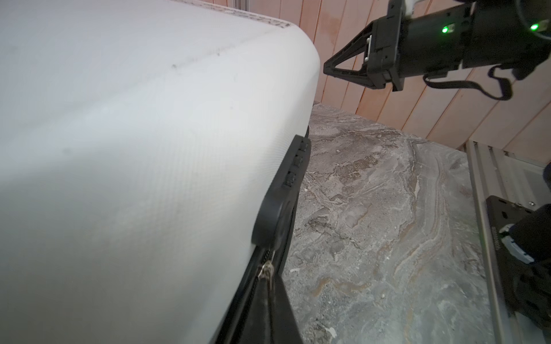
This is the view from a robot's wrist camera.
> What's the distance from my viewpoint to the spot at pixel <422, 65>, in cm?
Approximately 21.4 cm.
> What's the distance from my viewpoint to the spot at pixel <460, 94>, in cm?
Approximately 46.3 cm.
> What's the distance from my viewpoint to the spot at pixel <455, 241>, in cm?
Approximately 28.1 cm.
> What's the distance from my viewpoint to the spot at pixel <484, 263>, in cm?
Approximately 26.1 cm.
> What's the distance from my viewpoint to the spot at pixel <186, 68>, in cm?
Approximately 6.2 cm.
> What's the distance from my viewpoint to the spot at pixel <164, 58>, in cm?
Approximately 6.3 cm.
